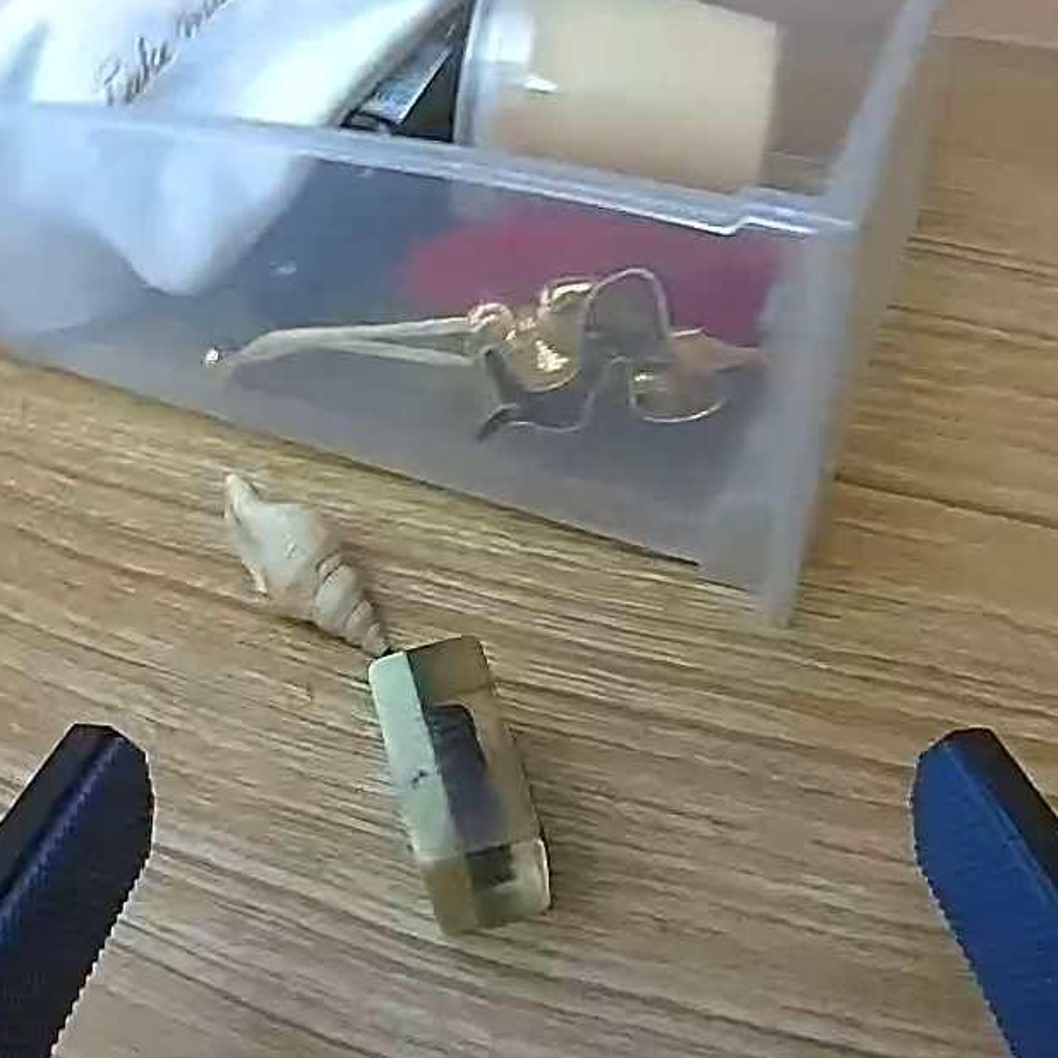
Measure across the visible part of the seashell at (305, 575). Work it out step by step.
Physical size ~ 3.5 cm
Edges: (244, 475), (347, 643)
Size in the image = sqrt((347 - 244)**2 + (643 - 475)**2) = 197 px
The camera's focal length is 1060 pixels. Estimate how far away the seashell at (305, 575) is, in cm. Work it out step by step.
Depth = focal length * physical size / size in the image = 1060 * 3.5 / 197 = 18.8 cm
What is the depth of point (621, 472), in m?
0.17
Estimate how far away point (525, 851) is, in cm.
12.7
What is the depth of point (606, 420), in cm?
16.5
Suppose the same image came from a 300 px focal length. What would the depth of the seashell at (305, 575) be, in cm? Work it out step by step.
Depth = focal length * physical size / size in the image = 300 * 3.5 / 197 = 5.3 cm
